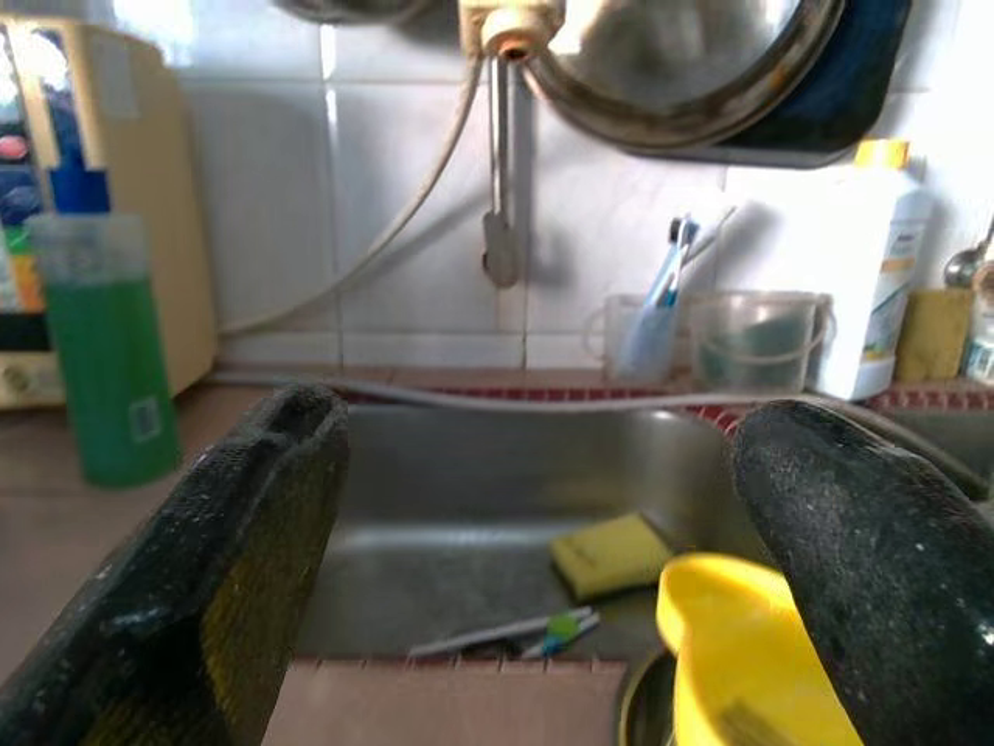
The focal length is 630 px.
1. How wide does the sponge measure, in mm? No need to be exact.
64 millimeters.
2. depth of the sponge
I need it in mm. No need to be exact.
565 millimeters.
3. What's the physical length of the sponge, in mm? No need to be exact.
98 millimeters.
